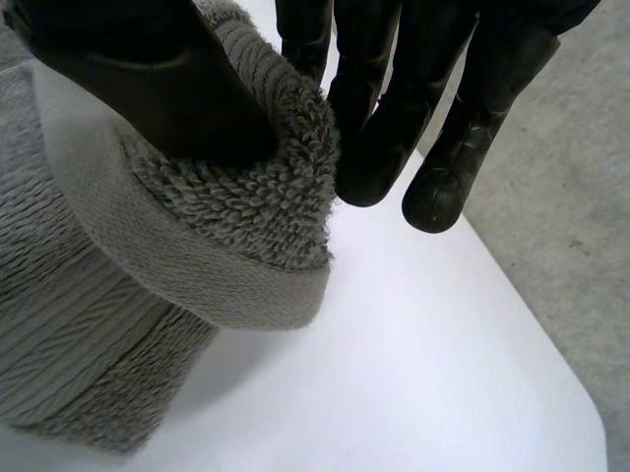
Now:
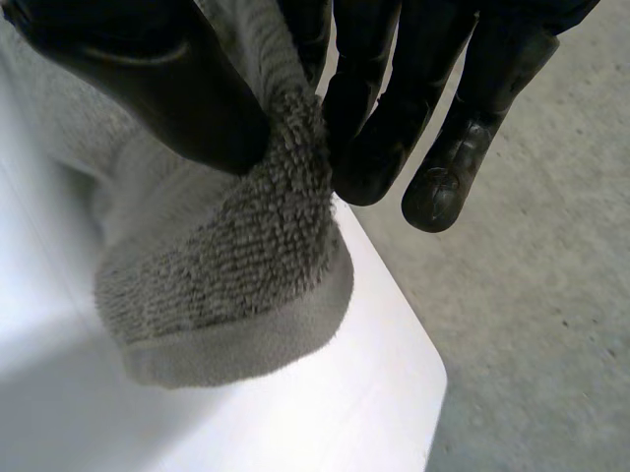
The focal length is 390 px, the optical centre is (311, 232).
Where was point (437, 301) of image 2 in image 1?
[584, 328]
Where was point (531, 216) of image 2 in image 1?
out of view
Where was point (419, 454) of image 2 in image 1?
out of view
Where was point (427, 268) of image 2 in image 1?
[570, 289]
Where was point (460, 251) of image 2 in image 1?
[617, 268]
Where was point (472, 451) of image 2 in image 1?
out of view
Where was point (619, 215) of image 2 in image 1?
out of view
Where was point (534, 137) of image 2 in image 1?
out of view
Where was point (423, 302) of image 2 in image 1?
[564, 329]
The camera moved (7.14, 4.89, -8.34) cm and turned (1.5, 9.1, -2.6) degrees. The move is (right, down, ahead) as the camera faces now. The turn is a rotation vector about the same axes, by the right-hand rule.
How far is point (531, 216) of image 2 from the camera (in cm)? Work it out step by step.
In image 1: out of view, so can't triangulate
Depth ≈ 60.8 cm
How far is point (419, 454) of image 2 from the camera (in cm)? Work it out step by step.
In image 1: out of view, so can't triangulate
Depth ≈ 49.7 cm
